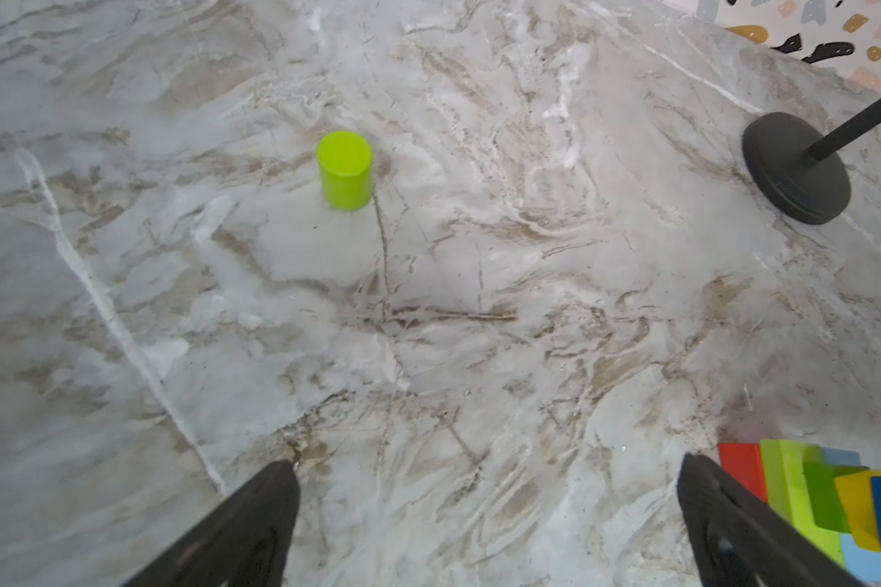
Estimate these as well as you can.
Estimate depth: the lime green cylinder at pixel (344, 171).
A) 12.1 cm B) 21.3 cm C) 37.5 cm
B
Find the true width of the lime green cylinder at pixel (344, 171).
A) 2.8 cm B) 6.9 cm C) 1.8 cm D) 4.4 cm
A
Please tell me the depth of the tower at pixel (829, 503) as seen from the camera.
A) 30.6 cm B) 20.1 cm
B
